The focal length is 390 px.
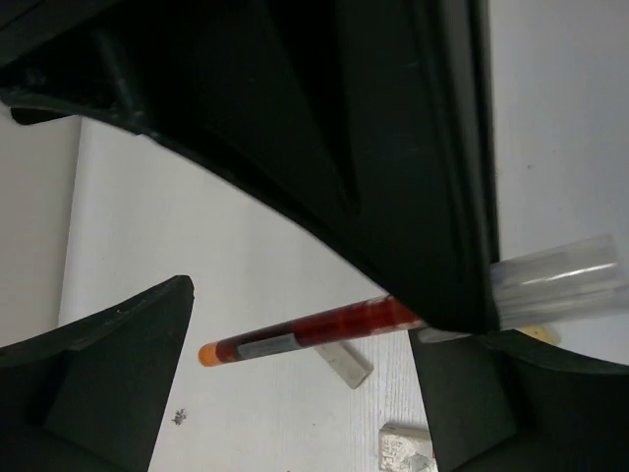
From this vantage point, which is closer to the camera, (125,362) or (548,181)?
(125,362)

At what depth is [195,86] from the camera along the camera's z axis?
71 millimetres

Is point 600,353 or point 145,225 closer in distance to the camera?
point 600,353

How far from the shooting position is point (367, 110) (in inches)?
2.38

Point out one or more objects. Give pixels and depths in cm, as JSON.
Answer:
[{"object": "red pen", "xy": [314, 329], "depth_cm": 11.9}]

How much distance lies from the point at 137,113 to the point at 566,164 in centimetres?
29.9

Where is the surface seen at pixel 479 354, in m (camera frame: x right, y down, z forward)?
(0.037, 0.025, 0.084)

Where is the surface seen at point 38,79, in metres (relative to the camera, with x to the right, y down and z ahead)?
(-0.057, -0.034, 0.080)

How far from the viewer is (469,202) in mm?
64

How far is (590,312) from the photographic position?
7.2 cm

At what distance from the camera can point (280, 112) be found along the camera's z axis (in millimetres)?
68

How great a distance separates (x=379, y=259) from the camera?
0.08 metres

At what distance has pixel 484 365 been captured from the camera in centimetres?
8.2

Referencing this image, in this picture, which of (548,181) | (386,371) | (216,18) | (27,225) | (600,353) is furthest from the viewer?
(27,225)

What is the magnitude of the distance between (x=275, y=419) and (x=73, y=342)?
0.32 m

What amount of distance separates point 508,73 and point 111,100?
0.32m

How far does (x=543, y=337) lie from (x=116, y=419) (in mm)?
270

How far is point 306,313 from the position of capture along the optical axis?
1.187 ft
